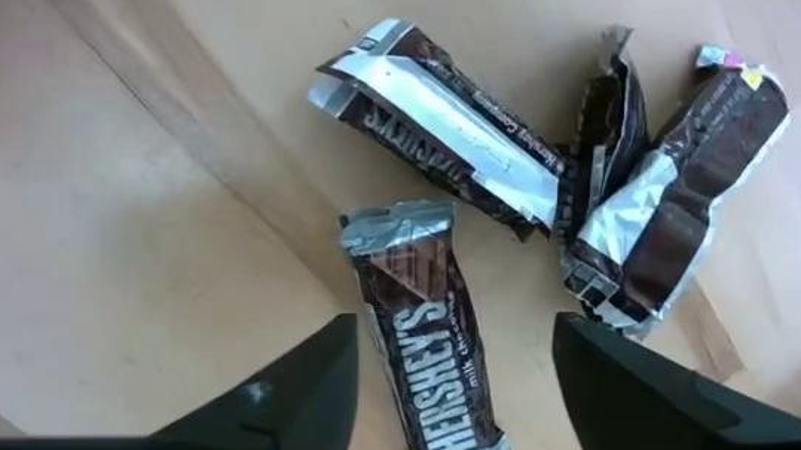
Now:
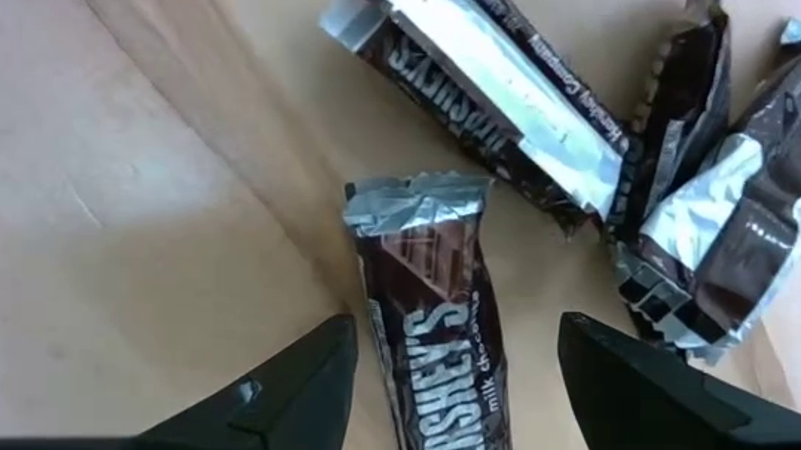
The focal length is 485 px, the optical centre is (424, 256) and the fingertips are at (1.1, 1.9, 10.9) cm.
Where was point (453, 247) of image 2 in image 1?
[429, 257]
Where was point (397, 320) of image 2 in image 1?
[388, 319]
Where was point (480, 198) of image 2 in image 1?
[448, 217]
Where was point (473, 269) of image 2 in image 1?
[447, 273]
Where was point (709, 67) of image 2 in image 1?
[619, 104]
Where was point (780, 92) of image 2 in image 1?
[689, 114]
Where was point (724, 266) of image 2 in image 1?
[646, 260]
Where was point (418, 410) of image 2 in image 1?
[411, 389]
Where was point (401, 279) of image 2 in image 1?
[389, 286]
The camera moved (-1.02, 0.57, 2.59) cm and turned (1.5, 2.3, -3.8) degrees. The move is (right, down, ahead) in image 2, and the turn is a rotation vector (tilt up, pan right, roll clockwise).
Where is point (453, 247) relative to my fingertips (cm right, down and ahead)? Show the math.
In image 1: (429, 257)
Lens distortion: small
Corrected for the turn = (429, 257) rotated by (-1.5, -2.3, 3.8) degrees = (409, 269)
Shift in x = 409 − 453 = -44 px
Pixels from centre = 409 − 424 = -15 px
Depth = (focal length × move right − pixels from centre × move ahead) / shift = (485 × (-1.02) − (-15) × 2.59) / (-44) = (-494.7 − (-38.85)) / (-44) = -455.85 / (-44) = 10.4 cm
Right of the camera = (x − centre x) × depth / focal length = (453 − 424) × 10.4 / 485 = 0.6 cm
Down from the camera = (y − centre y) × depth / focal length = (247 − 256) × 10.4 / 485 = -0.2 cm
Offset = (right, down, depth) − fingertips = (0.6, -0.2, 10.4) − (1.1, 1.9, 10.9) = (-0.5, -2.1, -0.5) cm
If I closed now, would that point be between the fingertips? no
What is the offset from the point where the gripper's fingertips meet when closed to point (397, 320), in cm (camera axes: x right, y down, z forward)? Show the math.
In image 1: (388, 319)
Lens distortion: small
Corrected for the turn = (388, 319) rotated by (-1.5, -2.3, 3.8) degrees = (364, 329)
Shift in x = 364 − 397 = -33 px
Pixels from centre = 364 − 424 = -60 px
Depth = (focal length × move right − pixels from centre × move ahead) / shift = (485 × (-1.02) − (-60) × 2.59) / (-33) = (-494.7 − (-155.4)) / (-33) = -339.3 / (-33) = 10.3 cm
Right of the camera = (x − centre x) × depth / focal length = (397 − 424) × 10.3 / 485 = -0.6 cm
Down from the camera = (y − centre y) × depth / focal length = (320 − 256) × 10.3 / 485 = 1.4 cm
Offset = (right, down, depth) − fingertips = (-0.6, 1.4, 10.3) − (1.1, 1.9, 10.9) = (-1.7, -0.5, -0.6) cm
If I closed now, would that point be between the fingertips? yes
